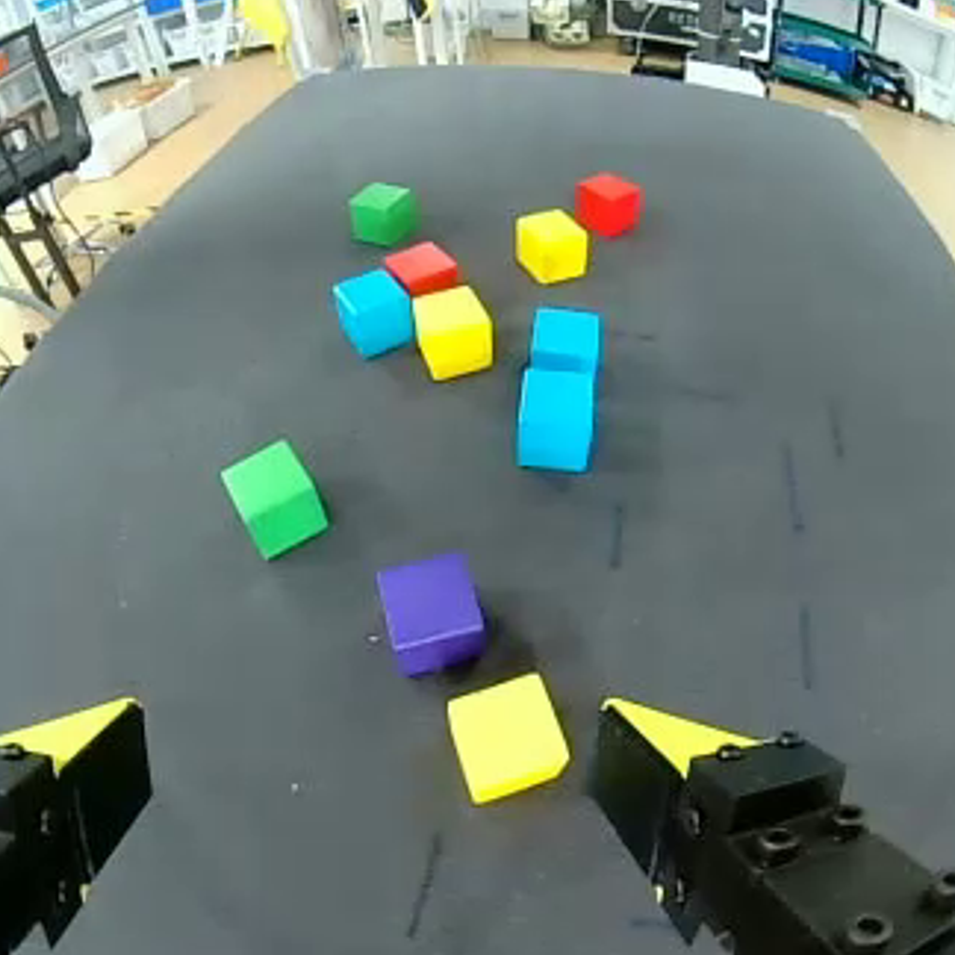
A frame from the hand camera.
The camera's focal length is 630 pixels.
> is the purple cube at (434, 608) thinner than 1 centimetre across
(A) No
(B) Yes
A
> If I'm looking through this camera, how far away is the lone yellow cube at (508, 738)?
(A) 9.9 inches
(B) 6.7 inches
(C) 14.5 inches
B
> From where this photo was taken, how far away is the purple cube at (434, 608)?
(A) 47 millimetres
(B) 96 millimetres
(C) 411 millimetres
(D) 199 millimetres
D
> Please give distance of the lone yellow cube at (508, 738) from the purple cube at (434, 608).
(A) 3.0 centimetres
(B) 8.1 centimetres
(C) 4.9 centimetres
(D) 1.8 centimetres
C
